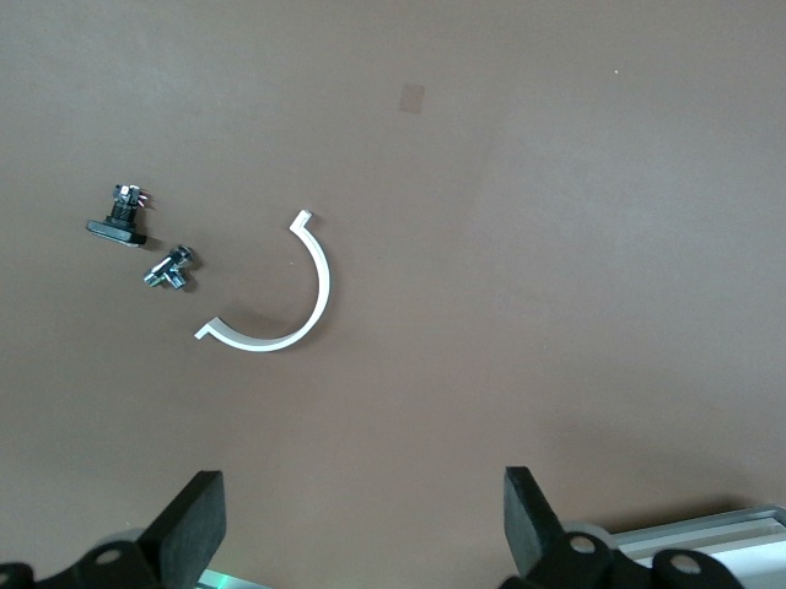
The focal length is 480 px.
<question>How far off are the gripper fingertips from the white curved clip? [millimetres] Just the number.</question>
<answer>436</answer>
